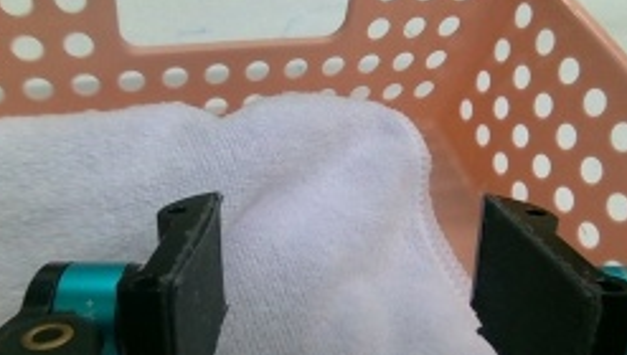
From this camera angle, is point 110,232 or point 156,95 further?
point 156,95

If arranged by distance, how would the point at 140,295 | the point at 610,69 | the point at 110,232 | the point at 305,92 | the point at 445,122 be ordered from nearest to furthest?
the point at 140,295 < the point at 110,232 < the point at 610,69 < the point at 305,92 < the point at 445,122

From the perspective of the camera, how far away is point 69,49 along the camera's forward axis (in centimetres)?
17.6

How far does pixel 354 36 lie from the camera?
21.0 centimetres

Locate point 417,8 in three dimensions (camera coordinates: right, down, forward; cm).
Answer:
(3.8, -6.2, 21.0)

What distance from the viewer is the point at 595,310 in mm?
70

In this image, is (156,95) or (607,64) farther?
(156,95)

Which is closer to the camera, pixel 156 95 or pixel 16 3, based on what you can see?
pixel 16 3

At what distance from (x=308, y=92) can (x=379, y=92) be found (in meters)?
0.032

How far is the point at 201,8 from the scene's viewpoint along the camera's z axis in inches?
11.31

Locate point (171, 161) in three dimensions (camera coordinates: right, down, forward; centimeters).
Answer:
(-4.4, -0.5, 16.9)

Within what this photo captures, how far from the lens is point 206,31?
0.277 m

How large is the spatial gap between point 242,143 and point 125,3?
0.142m

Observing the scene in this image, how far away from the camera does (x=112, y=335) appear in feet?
0.238

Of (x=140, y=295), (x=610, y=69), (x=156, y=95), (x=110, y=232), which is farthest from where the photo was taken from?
(x=156, y=95)

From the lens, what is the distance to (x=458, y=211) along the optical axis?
232 mm

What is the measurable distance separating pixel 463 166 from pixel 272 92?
91 millimetres

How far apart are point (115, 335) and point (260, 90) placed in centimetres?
15.0

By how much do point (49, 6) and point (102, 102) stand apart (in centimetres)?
3.8

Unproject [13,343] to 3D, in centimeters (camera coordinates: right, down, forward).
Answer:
(-3.5, 1.9, 6.2)

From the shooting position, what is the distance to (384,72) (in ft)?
0.746

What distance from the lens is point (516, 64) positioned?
0.211m

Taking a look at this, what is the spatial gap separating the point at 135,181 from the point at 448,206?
0.130 metres
